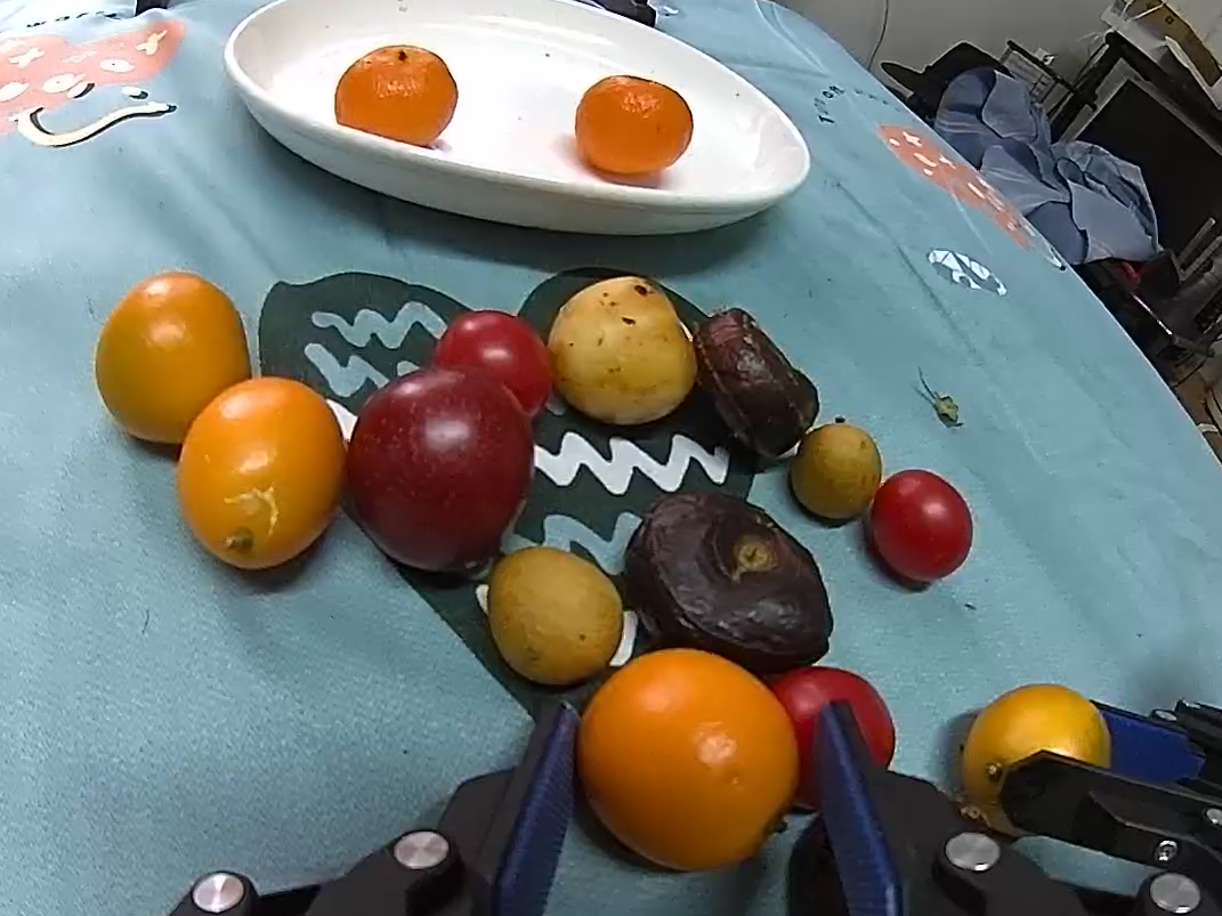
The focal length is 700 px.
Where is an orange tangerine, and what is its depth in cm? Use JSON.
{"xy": [687, 756], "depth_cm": 10.3}
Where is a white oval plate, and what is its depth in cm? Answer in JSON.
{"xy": [752, 157], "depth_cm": 29.3}
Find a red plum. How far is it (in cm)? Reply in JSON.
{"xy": [440, 467], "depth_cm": 12.0}
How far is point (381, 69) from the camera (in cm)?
17.9
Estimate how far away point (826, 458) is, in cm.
18.4
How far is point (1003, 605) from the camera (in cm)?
20.8
